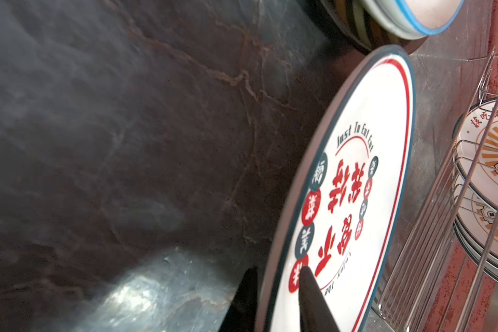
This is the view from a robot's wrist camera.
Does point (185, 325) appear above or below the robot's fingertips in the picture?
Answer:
Below
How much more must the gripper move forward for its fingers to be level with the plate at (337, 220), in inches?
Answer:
2.1 in
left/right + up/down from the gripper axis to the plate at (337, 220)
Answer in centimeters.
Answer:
Right 4.0 cm, down 2.0 cm
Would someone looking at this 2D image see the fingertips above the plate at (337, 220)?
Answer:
No
